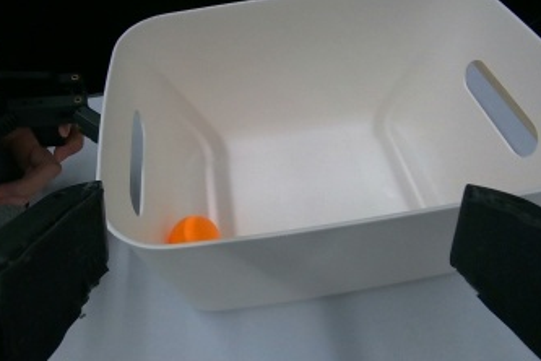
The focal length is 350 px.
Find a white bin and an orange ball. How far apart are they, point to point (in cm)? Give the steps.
White bin: pixel (299, 127), depth: about 35.9 cm
Orange ball: pixel (194, 228), depth: about 26.2 cm
Difference across the image: about 12.7 cm
Depth difference = 35.9 - 26.2 = 9.7 cm
Distance = sqrt(difference across the image^2 + depth difference^2) = sqrt(12.7^2 + 9.7^2) = 16.0 cm
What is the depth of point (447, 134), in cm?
30.0
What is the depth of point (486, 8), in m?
0.249
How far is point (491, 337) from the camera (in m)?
0.250
